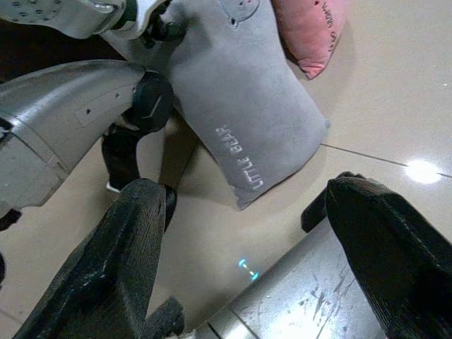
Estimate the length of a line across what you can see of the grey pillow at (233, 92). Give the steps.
Physical span ≈ 19.9 cm
Endpoints: (183, 116), (288, 67)
Span in the image = sqrt((288 - 183)^2 + (116 - 67)^2) = 116 px
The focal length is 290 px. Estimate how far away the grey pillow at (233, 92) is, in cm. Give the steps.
Distance = focal length * physical span / span in the image = 290 * 19.9 / 116 = 49.8 cm
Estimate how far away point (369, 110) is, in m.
0.613
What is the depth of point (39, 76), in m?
0.272
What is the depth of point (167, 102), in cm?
43.5
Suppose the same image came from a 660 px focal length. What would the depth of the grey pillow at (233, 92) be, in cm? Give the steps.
Distance = focal length * physical span / span in the image = 660 * 19.9 / 116 = 113.2 cm
